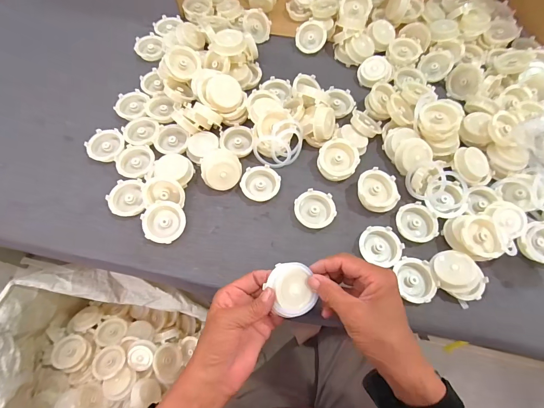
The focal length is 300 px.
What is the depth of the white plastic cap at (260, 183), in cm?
46.2
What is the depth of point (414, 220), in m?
0.433
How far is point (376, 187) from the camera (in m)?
0.439
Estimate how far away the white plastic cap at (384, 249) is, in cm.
42.5
